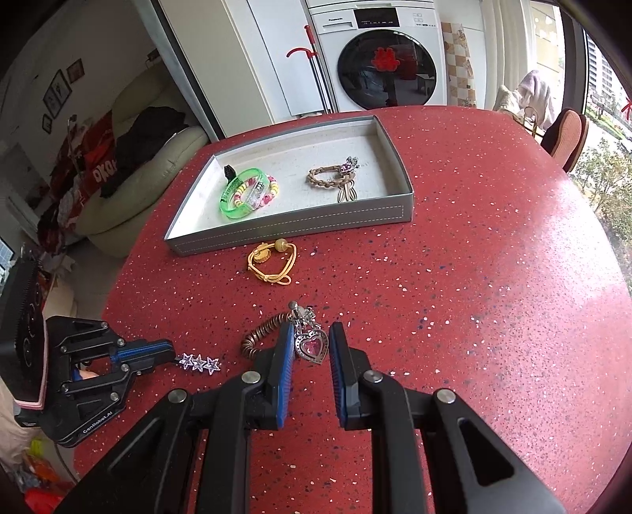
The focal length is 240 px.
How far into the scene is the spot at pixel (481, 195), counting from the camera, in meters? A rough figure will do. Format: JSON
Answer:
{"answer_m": 0.22}
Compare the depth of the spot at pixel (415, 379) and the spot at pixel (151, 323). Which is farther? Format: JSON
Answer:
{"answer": "spot at pixel (151, 323)"}
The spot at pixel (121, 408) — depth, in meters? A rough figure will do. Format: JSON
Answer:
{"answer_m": 0.12}
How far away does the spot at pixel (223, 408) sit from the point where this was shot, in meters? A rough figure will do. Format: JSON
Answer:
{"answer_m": 0.06}
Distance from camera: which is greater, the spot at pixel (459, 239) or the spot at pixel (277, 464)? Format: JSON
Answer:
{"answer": "spot at pixel (459, 239)"}
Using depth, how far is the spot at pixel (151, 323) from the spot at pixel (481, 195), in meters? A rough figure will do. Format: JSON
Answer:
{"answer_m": 0.42}
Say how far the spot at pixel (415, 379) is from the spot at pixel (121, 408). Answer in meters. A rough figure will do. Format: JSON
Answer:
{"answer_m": 0.23}
